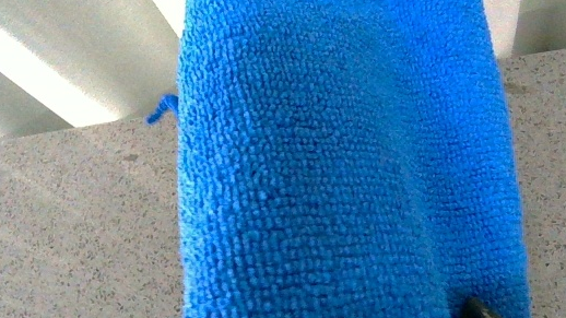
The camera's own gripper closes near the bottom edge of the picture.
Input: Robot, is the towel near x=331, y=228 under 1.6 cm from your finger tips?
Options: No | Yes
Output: No
